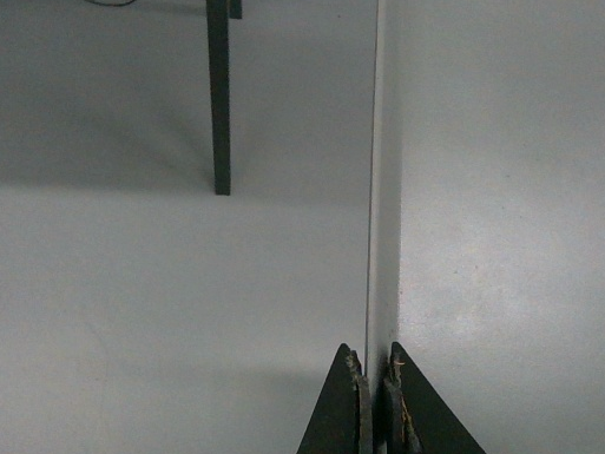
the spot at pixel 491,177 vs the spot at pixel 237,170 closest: The spot at pixel 491,177
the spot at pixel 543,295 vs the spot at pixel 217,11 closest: The spot at pixel 543,295
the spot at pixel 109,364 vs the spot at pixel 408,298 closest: The spot at pixel 408,298
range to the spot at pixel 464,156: 4.9 inches
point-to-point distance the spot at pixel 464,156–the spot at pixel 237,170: 40.1 inches
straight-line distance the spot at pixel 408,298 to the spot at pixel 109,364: 36.6 inches
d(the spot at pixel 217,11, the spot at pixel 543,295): 31.4 inches
